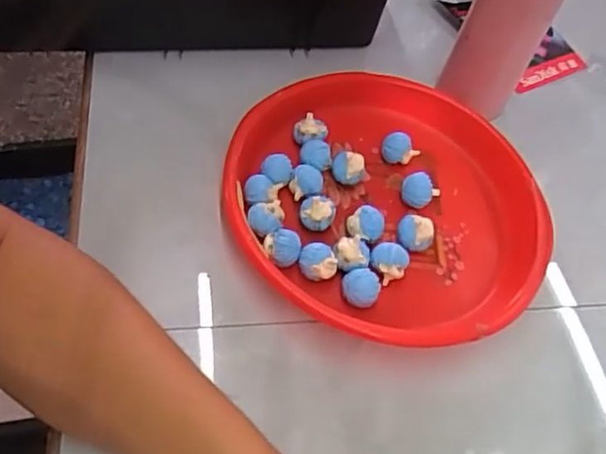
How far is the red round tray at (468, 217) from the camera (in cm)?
51.2
